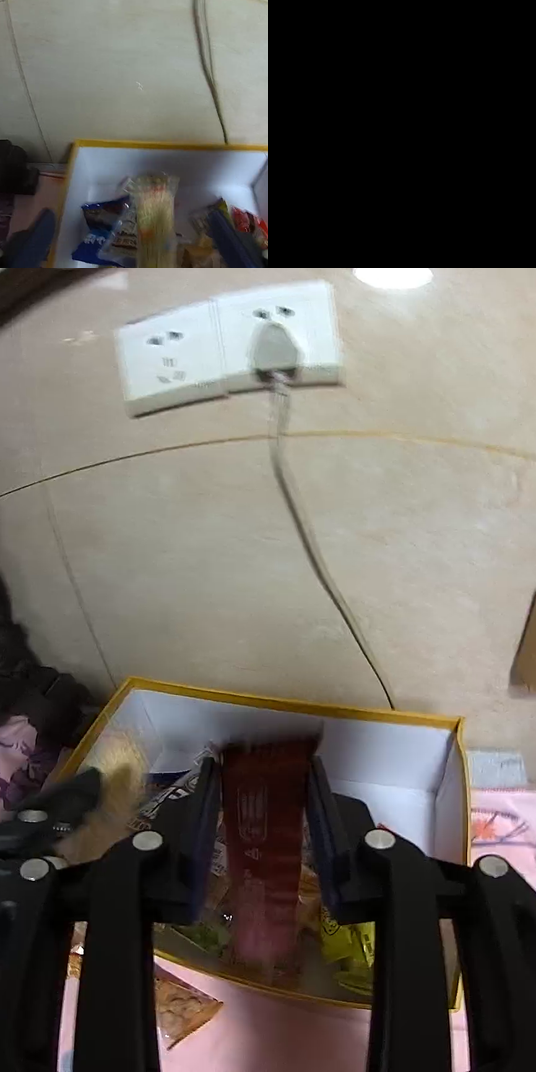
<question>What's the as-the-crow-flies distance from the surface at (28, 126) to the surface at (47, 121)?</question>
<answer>Somewhere around 4.2 cm.</answer>
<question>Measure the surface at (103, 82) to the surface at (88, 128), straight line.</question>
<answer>It's about 9.7 cm.</answer>
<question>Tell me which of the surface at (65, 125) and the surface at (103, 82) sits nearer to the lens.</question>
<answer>Closer: the surface at (103, 82)</answer>
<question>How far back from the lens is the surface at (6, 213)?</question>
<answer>34.1 cm.</answer>
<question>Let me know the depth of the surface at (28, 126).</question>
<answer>37.2 cm or so.</answer>
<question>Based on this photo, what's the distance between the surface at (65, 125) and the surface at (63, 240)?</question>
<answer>About 20.2 cm.</answer>
